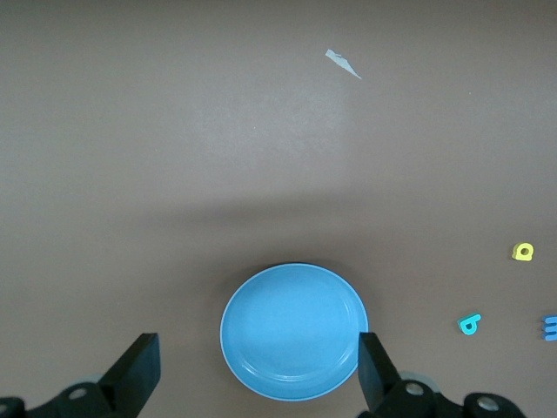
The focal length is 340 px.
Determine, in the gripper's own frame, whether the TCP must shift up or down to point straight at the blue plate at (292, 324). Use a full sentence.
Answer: In the tool frame, pointing straight at the blue plate at (292, 324) requires the gripper to move down.
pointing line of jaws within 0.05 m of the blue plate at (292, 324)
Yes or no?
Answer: No.
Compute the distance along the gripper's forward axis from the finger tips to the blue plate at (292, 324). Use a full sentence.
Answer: In the pointing direction, the distance still to close between the jaws and the blue plate at (292, 324) is 29.2 cm.
